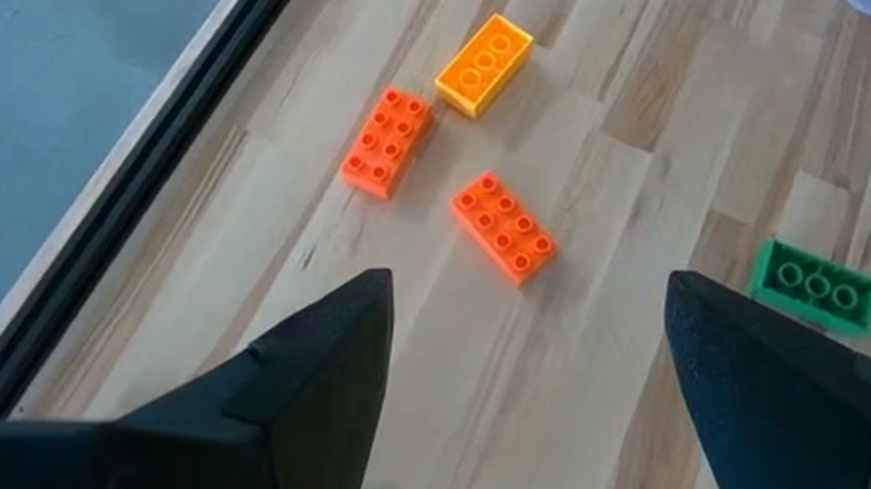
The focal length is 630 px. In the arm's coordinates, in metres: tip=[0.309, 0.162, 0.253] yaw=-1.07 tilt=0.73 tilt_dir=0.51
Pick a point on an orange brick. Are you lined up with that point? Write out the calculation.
Orange brick: pixel (377, 158)
Where the gripper would land if it went straight down: (508, 403)
Gap right in the image ≈ -0.079 m
Gap up in the image ≈ 0.141 m
Image right, in the arm's axes = (cos(yaw), sin(yaw)) = (cos(-1.07), sin(-1.07)) = (0.480, -0.877)
Image up, in the arm's axes = (-sin(yaw), cos(yaw)) = (0.877, 0.480)
Move = gap right * image right + gap up * image up = -0.079 * (0.480, -0.877) + 0.141 * (0.877, 0.480) = (0.086, 0.137) m
New position = tip + move = (0.309, 0.162) + (0.086, 0.137) = (0.395, 0.299) m
Distance to move = sqrt(0.086^2 + 0.137^2) = 0.162 m
Lined up (within 0.02 m)? 0.162 >= 0.02, so no
